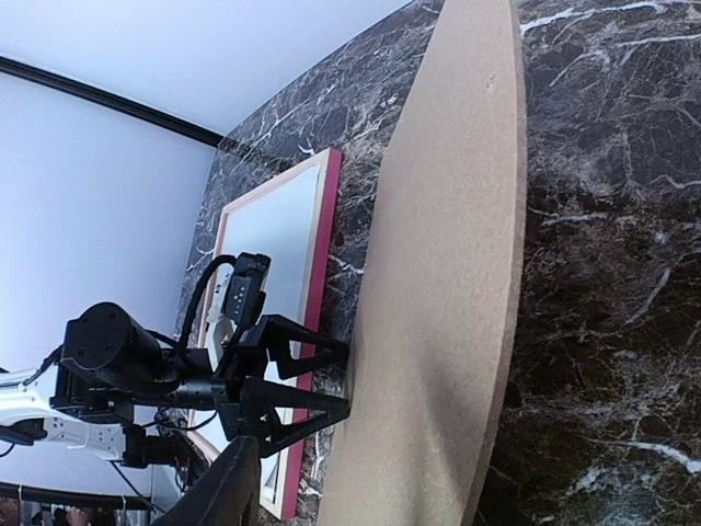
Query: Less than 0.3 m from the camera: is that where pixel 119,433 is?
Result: No
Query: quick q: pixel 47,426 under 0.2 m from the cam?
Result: No
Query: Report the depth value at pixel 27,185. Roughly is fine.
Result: 0.66 m
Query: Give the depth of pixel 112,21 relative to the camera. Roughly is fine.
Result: 0.52 m
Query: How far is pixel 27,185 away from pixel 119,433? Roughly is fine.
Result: 0.60 m
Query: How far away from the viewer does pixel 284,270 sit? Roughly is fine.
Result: 0.48 m
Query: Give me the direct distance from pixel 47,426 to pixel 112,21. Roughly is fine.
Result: 0.71 m
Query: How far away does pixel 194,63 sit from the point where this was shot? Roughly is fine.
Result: 0.65 m
